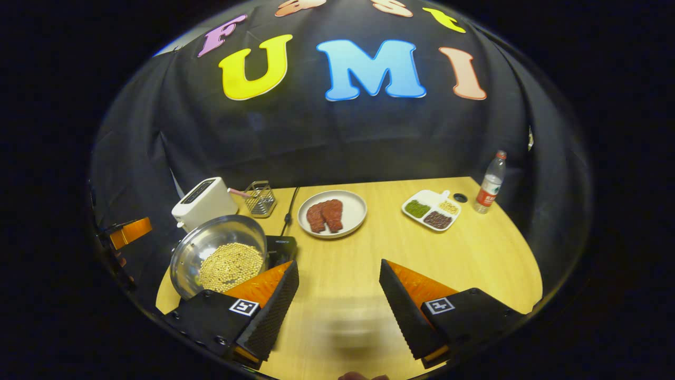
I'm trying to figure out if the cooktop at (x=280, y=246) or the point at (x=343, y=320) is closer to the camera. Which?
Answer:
point at (x=343, y=320)
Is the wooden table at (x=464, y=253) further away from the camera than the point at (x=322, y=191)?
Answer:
no
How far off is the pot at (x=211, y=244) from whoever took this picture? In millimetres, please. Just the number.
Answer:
337
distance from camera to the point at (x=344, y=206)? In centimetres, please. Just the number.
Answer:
55
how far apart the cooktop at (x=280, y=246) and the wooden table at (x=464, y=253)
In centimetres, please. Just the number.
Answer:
45
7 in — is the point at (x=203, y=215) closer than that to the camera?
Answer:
no
